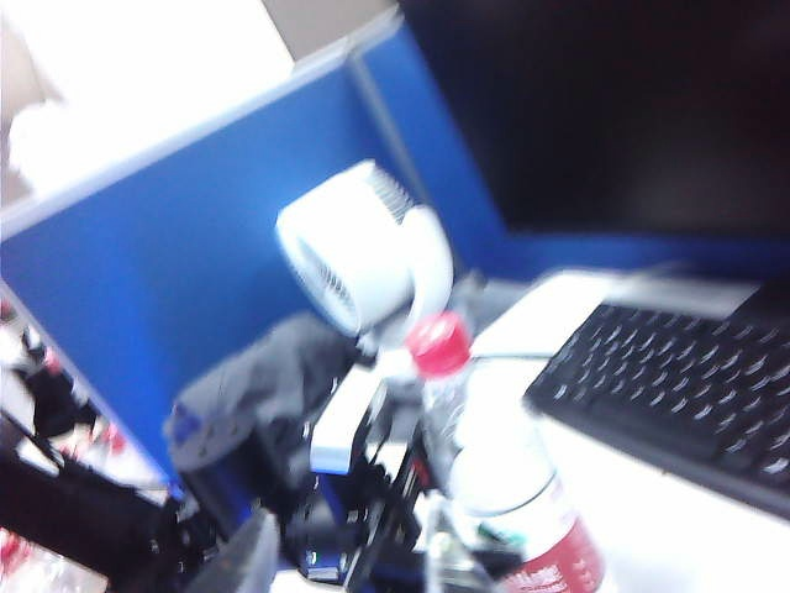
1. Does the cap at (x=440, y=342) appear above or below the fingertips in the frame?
above
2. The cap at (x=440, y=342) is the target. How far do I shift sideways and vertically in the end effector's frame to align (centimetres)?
right: 2.5, then down: 8.9
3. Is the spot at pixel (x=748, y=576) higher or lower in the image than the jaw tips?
lower
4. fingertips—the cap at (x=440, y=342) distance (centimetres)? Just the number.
19.3
